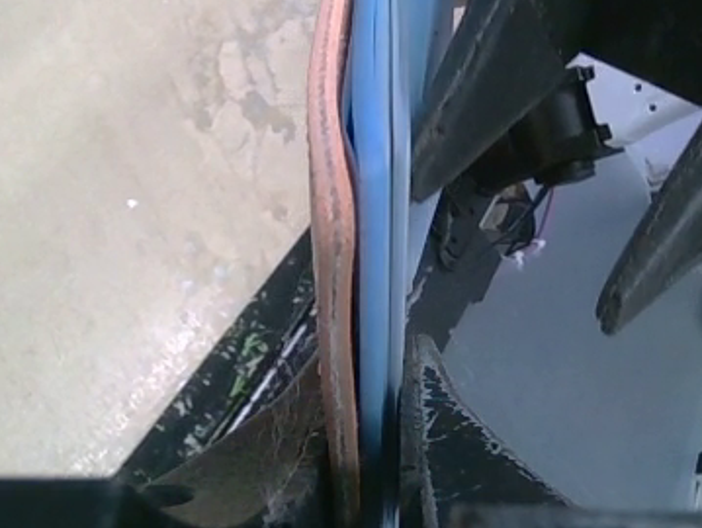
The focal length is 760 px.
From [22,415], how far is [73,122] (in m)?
0.165

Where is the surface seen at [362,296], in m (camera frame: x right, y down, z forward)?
(0.002, 0.004, 0.103)

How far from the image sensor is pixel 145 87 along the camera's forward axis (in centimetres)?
48.6

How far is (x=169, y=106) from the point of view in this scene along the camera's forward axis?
49.5 cm

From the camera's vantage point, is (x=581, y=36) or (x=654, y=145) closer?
(x=581, y=36)

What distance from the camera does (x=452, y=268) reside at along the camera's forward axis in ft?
2.085

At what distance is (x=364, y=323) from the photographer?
104 mm

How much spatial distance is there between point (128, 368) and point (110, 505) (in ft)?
1.403

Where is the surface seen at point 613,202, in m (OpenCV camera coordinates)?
(0.303, -0.071, 0.852)

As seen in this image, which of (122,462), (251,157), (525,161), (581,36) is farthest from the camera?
(525,161)

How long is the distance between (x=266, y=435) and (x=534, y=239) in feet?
2.154

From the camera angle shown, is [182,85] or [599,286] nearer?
[182,85]

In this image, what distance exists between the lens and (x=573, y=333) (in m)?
0.741

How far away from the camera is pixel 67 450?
0.414 meters

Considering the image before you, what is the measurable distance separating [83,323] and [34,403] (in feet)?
0.159

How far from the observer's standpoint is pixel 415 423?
10.0cm

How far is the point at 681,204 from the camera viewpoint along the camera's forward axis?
0.421 ft

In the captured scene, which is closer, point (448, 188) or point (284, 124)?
point (284, 124)

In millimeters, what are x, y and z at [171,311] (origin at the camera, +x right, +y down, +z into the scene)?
(-106, 28, 468)

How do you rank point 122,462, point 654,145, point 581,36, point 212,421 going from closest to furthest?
point 581,36 → point 122,462 → point 212,421 → point 654,145

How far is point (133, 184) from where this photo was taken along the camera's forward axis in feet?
1.536

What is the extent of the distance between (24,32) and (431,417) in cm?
42.0

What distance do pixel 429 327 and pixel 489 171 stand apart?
0.151m
